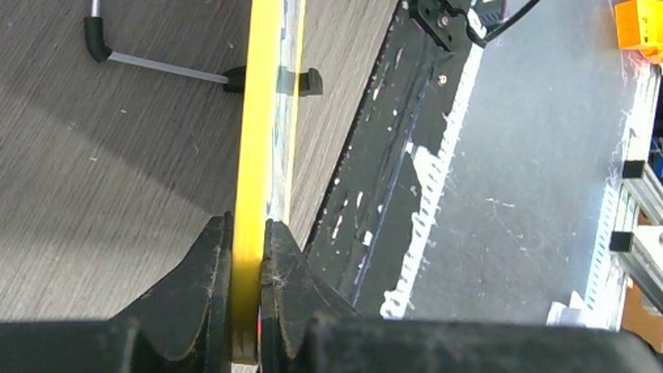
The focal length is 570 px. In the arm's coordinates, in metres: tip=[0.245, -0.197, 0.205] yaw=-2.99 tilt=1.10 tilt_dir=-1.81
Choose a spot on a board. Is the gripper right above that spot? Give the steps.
Board: pixel (268, 127)
Going straight down, the gripper lands at: (33, 223)
Gap right in the image ≈ -0.017 m, after correcting for the viewing angle (in raw pixels, the point is right of the landing spot)
Gap up in the image ≈ 0.022 m
Image right, in the arm's axes = (cos(yaw), sin(yaw)) = (cos(-2.99), sin(-2.99)) = (-0.989, -0.151)
Image up, in the arm's axes = (-sin(yaw), cos(yaw)) = (0.151, -0.989)
Move = gap right × image right + gap up × image up = -0.017 × (-0.989, -0.151) + 0.022 × (0.151, -0.989) = (0.020, -0.019) m
New position = tip + move = (0.245, -0.197) + (0.020, -0.019) = (0.265, -0.216) m
Length of the move = √(0.020² + (-0.019)²) = 0.028 m
Lined up (within 0.02 m)? 0.028 ≥ 0.02, so no
